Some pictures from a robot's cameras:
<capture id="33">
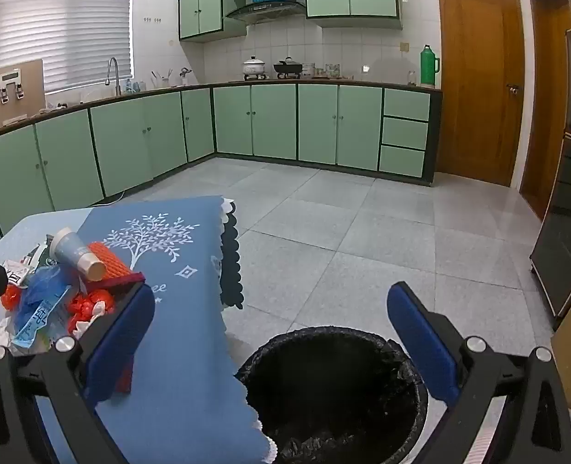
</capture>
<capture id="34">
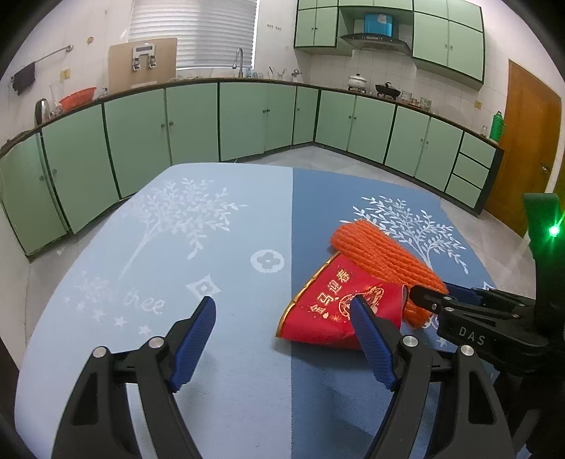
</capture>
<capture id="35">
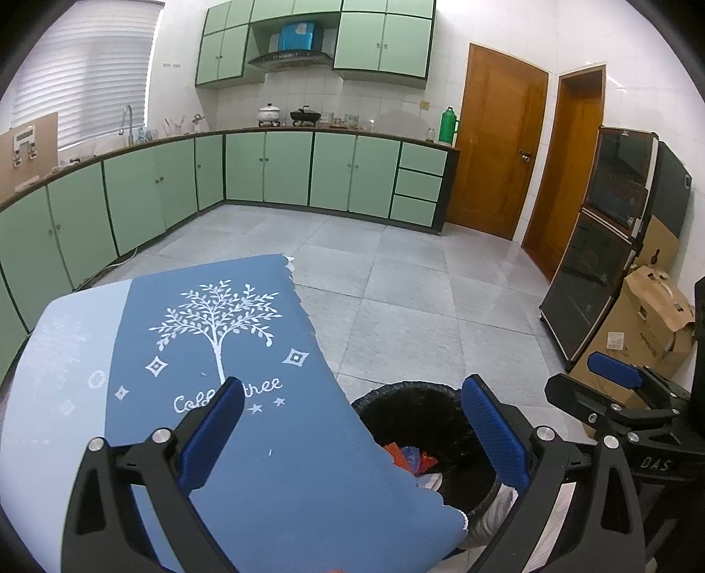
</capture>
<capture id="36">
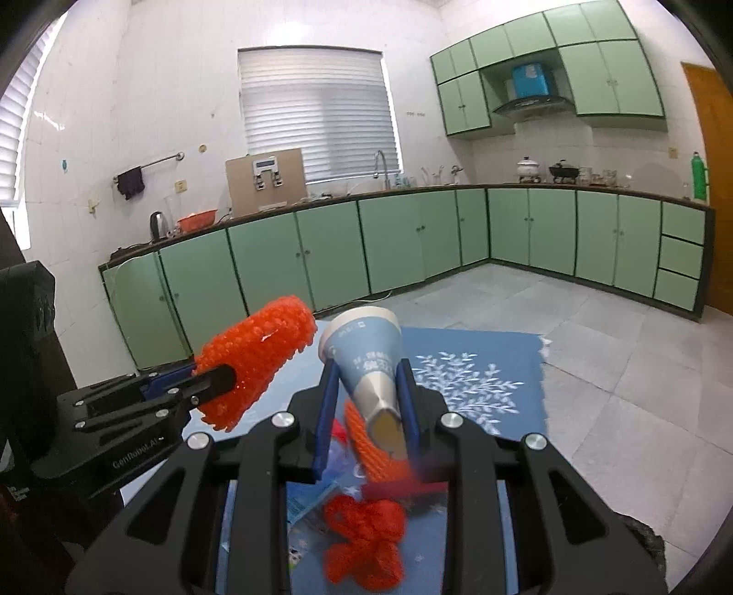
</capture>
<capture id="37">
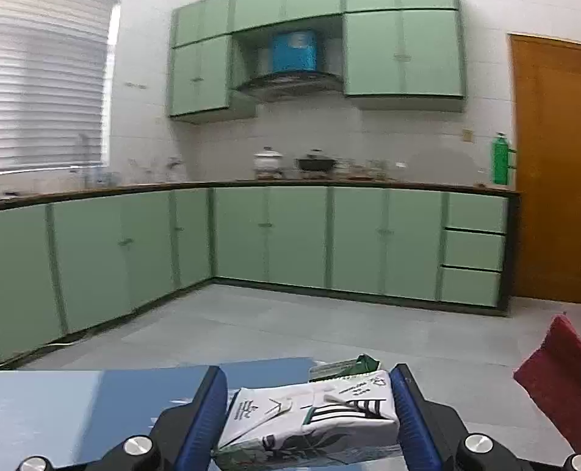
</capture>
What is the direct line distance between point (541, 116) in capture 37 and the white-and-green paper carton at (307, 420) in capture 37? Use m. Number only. 2.88
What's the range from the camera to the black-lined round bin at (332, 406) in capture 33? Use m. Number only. 0.56
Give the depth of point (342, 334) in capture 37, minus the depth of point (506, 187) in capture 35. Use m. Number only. -0.42
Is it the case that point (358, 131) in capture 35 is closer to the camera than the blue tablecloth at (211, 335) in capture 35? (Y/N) N
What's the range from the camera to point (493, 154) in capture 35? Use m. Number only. 2.12
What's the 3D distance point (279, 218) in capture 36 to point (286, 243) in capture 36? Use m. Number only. 0.17
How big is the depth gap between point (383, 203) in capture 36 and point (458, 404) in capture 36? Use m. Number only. 1.57
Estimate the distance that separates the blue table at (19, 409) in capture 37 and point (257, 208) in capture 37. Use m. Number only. 2.27
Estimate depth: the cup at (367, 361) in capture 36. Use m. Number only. 0.11
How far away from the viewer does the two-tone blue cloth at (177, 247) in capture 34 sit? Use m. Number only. 0.22
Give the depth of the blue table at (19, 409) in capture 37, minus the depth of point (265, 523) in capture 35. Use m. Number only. 0.20
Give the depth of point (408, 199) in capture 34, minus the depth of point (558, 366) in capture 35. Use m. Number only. -0.67
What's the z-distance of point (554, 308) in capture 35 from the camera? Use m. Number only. 1.19
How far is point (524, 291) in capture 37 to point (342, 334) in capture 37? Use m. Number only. 1.54
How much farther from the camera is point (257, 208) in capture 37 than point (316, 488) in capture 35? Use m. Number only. 2.40
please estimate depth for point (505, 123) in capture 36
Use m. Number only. 2.15
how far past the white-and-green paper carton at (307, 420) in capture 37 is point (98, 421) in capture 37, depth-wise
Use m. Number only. 0.27
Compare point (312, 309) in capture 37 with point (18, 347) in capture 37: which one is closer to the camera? point (18, 347) in capture 37
